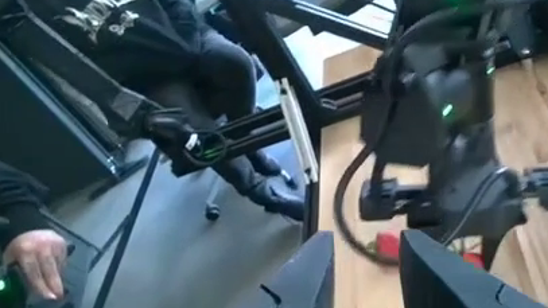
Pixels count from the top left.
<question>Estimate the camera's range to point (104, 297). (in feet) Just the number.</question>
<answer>6.6</answer>
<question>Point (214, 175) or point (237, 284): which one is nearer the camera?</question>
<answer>point (237, 284)</answer>
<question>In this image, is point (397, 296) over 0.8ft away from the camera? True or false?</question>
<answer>True.</answer>
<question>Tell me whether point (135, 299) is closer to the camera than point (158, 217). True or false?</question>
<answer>True.</answer>
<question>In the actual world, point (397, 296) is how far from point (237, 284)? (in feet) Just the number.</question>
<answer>4.2</answer>
